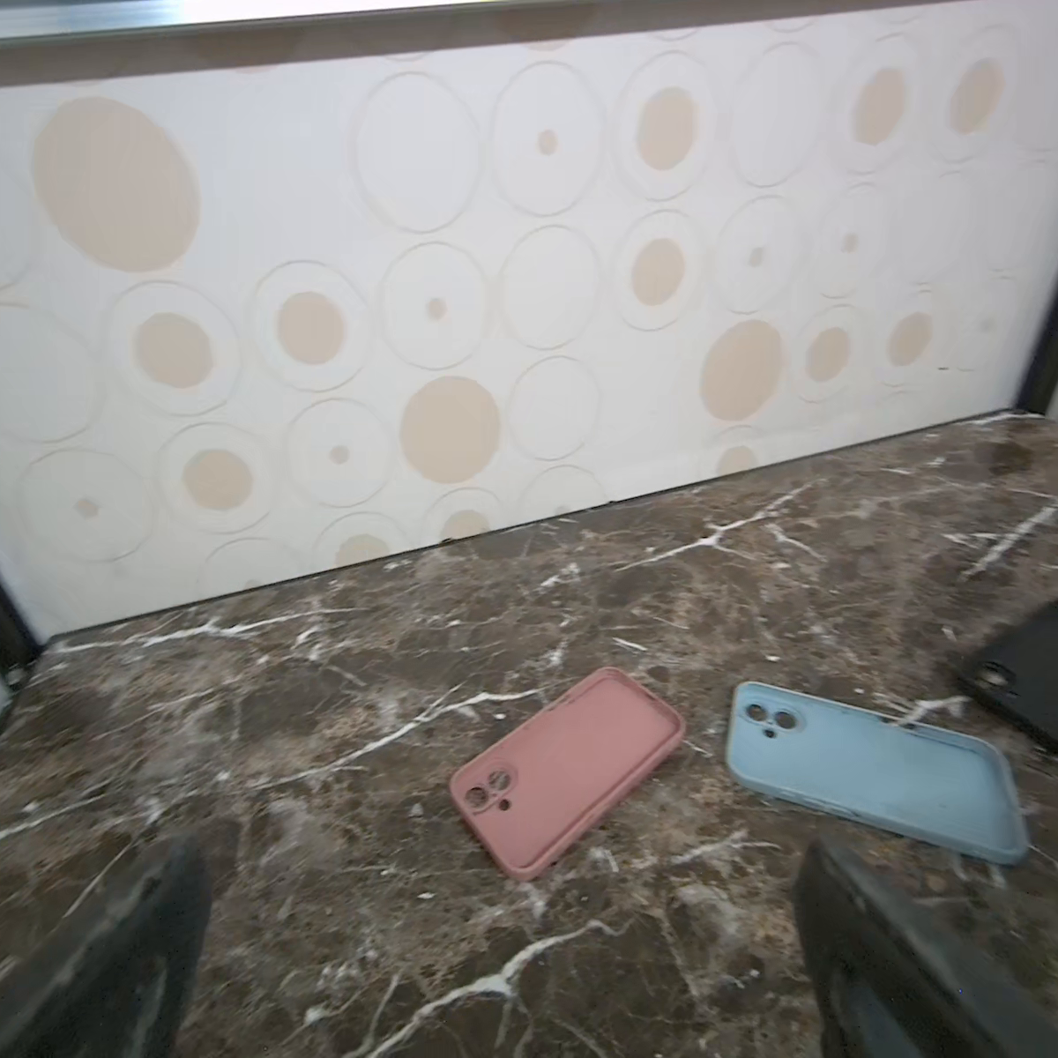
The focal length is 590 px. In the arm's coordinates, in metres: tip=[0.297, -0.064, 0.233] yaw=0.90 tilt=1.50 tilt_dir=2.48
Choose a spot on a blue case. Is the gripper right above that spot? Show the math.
Blue case: at (871, 773)
Spot straight below the gripper: below the picture
Gap right in the picture ≈ 0.205 m
Gap up in the picture ≈ 0.177 m
Picture right, in the arm's axes = (cos(yaw), sin(yaw)) = (cos(0.90), sin(0.90)) = (0.622, 0.783)
Picture up, in the arm's axes = (-sin(yaw), cos(yaw)) = (-0.783, 0.622)
Move = gap right * picture right + gap up * picture up = 0.205 * (0.622, 0.783) + 0.177 * (-0.783, 0.622) = (-0.011, 0.271) m
New position = tip + move = (0.297, -0.064) + (-0.011, 0.271) = (0.286, 0.207) m
Length of the move = sqrt((-0.011)^2 + 0.271^2) = 0.271 m
Lined up (within 0.02 m)? 0.271 >= 0.02, so no
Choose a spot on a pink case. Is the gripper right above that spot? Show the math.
Pink case: at (565, 773)
Spot straight below the gripper: below the picture
Gap right in the picture ≈ 0.023 m
Gap up in the picture ≈ 0.190 m
Picture right, in the arm's axes = (cos(yaw), sin(yaw)) = (cos(0.90), sin(0.90)) = (0.622, 0.783)
Picture up, in the arm's axes = (-sin(yaw), cos(yaw)) = (-0.783, 0.622)
Move = gap right * picture right + gap up * picture up = 0.023 * (0.622, 0.783) + 0.190 * (-0.783, 0.622) = (-0.134, 0.136) m
New position = tip + move = (0.297, -0.064) + (-0.134, 0.136) = (0.163, 0.072) m
Length of the move = sqrt((-0.134)^2 + 0.136^2) = 0.191 m
Lined up (within 0.02 m)? 0.191 >= 0.02, so no
